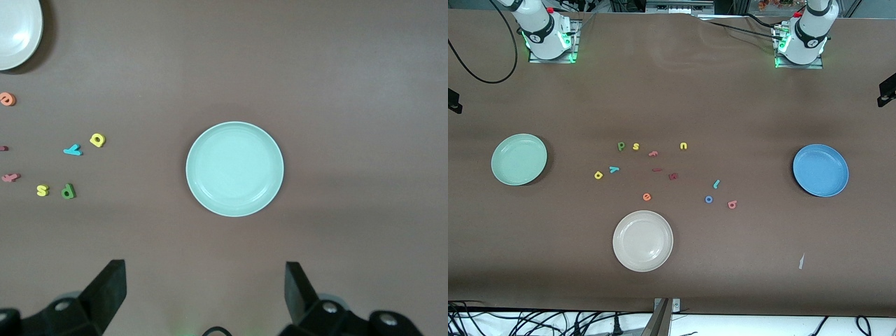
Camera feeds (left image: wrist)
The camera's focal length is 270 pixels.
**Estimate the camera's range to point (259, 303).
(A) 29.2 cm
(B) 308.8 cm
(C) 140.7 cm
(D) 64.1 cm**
(D)

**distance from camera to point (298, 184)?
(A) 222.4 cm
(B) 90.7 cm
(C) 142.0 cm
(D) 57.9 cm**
(D)

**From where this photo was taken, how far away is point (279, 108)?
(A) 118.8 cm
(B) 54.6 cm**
(B)

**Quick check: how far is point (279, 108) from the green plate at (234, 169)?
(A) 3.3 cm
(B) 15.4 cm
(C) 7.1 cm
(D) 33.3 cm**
(B)

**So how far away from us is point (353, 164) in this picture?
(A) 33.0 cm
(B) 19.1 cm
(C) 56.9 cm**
(C)

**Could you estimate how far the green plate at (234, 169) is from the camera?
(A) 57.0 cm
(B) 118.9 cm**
(A)

